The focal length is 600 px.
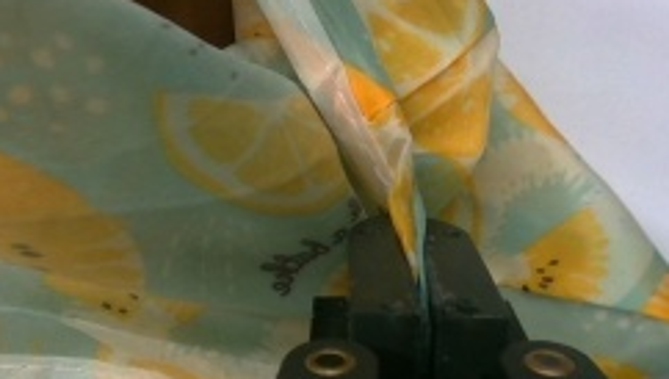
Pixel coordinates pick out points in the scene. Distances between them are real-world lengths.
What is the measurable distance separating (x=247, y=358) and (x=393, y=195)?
0.049 meters

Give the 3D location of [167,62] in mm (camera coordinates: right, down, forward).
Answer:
(-24, -18, 90)

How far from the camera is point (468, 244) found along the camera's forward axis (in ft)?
0.318

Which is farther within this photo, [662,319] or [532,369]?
[662,319]

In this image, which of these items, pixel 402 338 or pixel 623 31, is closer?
pixel 402 338

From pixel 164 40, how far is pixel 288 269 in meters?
0.051

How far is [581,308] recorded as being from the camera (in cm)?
11.4

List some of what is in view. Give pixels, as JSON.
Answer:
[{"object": "cloth", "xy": [48, 175]}]

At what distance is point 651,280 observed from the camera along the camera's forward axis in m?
0.114

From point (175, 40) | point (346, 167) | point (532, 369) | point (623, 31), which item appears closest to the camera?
point (532, 369)

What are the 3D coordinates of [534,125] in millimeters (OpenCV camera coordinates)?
(47, -15, 141)

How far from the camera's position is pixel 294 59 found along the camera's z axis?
10.4cm

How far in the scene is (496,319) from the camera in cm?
7.5

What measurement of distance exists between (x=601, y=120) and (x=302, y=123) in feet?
0.318

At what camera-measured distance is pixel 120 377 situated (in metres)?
0.125

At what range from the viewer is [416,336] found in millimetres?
76

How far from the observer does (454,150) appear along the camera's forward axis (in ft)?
0.415
